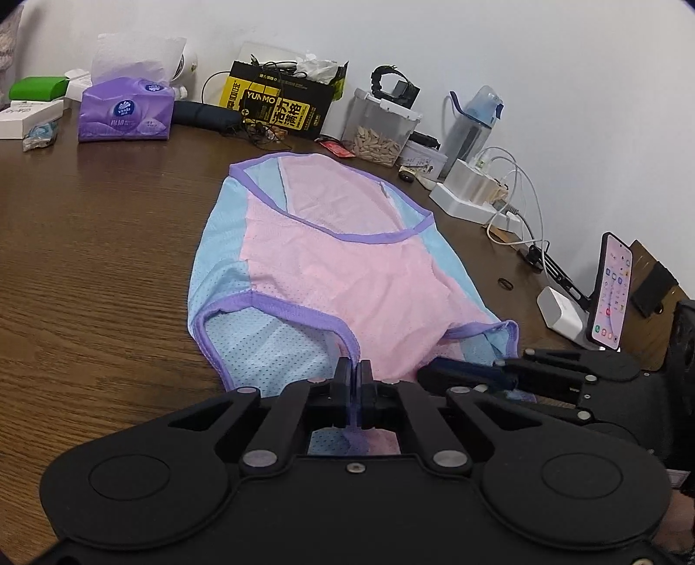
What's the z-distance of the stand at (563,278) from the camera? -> 41.7 cm
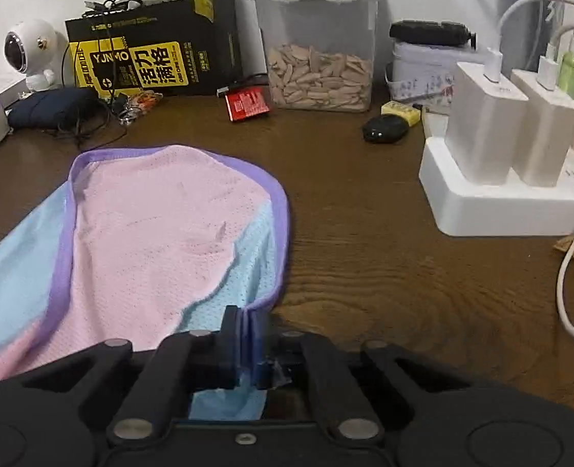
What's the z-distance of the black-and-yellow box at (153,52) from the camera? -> 34.6 cm
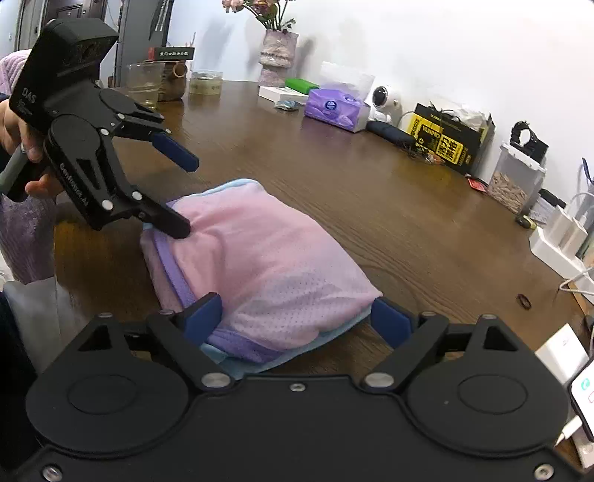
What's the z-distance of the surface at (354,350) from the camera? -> 16.4 cm
